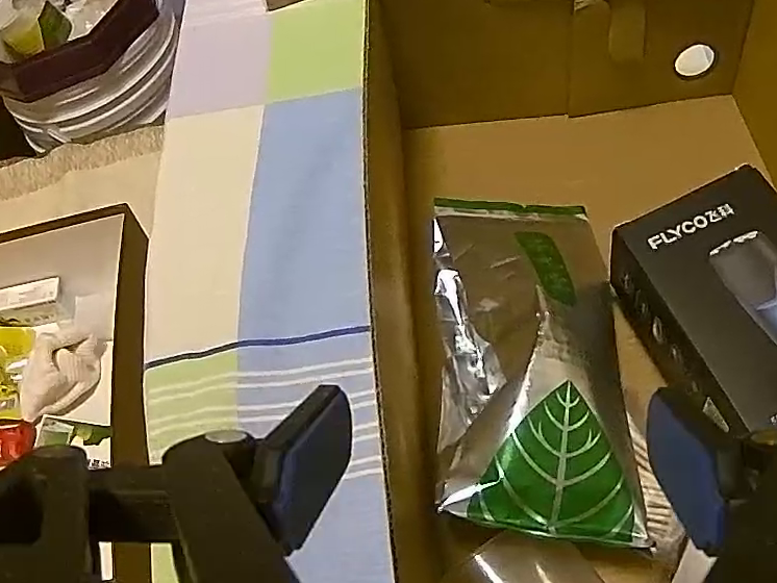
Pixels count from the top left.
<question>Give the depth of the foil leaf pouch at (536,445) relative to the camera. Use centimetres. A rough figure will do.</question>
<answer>29 centimetres</answer>
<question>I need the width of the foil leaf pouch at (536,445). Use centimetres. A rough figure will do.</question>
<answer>8 centimetres</answer>
